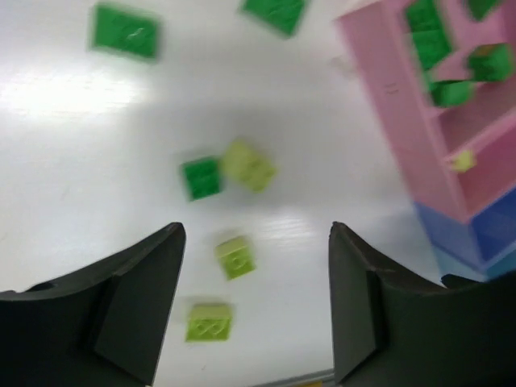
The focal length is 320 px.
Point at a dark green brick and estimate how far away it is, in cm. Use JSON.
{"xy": [201, 177], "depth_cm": 27.6}
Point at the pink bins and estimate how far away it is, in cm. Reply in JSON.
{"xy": [399, 105], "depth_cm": 28.6}
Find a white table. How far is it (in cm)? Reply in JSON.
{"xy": [72, 161], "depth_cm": 26.2}
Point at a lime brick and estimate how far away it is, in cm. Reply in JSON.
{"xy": [235, 256], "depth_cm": 31.0}
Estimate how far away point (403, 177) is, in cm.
36.1
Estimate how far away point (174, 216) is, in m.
0.302
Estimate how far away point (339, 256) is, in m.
0.119
